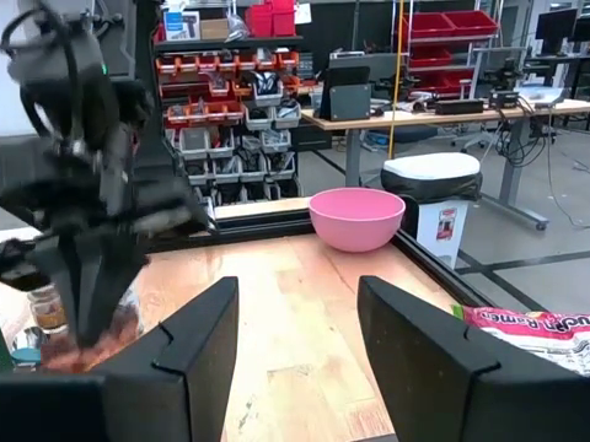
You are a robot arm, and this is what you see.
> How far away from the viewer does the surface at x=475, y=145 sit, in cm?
446.4
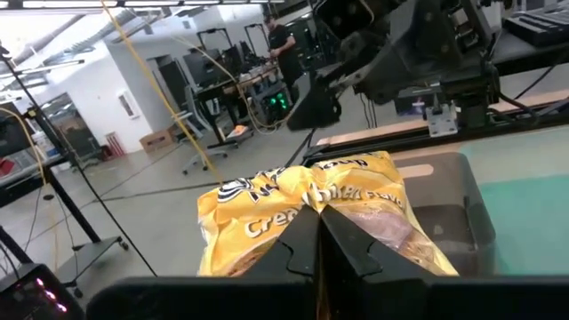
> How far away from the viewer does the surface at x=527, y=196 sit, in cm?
37.7
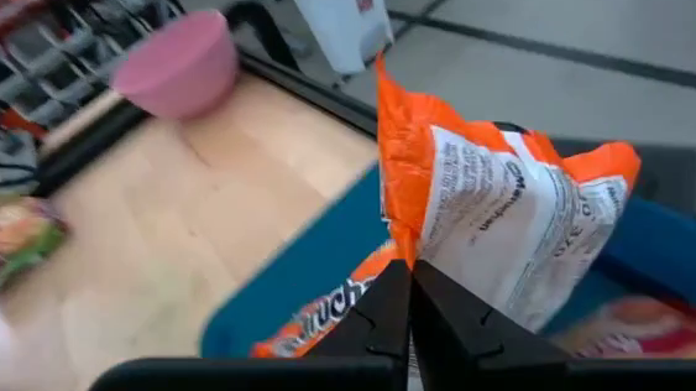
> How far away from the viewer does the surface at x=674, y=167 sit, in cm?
58.8
